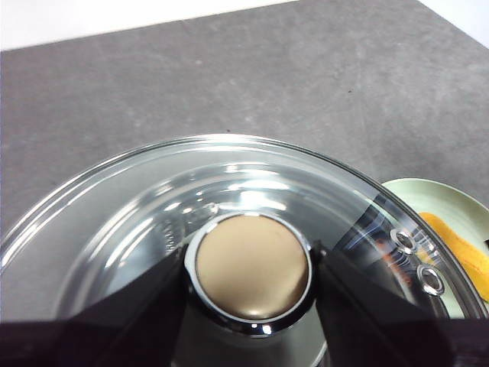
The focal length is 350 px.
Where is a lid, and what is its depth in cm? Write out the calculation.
Position in the image: (140, 206)
Opposite edges: (27, 212), (470, 283)
Size in the image = sqrt((470 - 27)^2 + (283 - 212)^2) = 449 px
Actual size: about 20.4 cm
Depth = focal length * actual size / size in the image = 350 * 20.4 / 449 = 15.9 cm
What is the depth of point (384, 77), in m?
0.625
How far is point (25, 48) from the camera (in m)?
0.557
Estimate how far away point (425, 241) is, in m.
0.170
